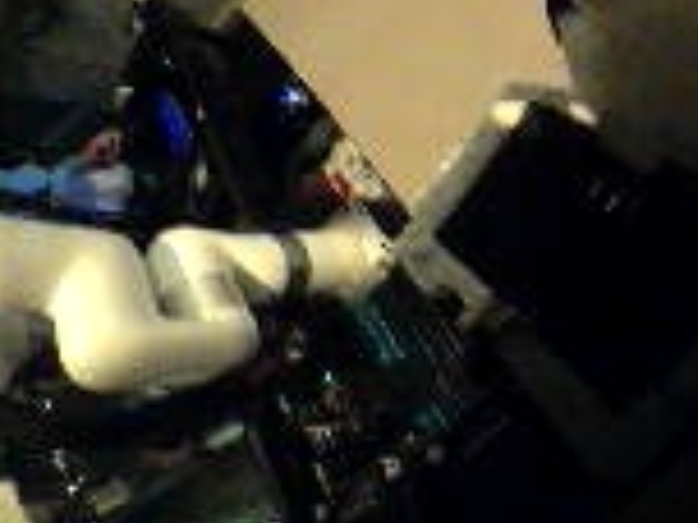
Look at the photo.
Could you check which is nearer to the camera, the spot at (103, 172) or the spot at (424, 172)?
It's the spot at (424, 172).

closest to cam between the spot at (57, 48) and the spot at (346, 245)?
Pretty sure it's the spot at (346, 245).

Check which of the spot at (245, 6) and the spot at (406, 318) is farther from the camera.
It's the spot at (245, 6).

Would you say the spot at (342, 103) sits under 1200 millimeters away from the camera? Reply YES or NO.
YES.

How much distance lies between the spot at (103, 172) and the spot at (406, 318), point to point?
Straight line: 924 millimeters.

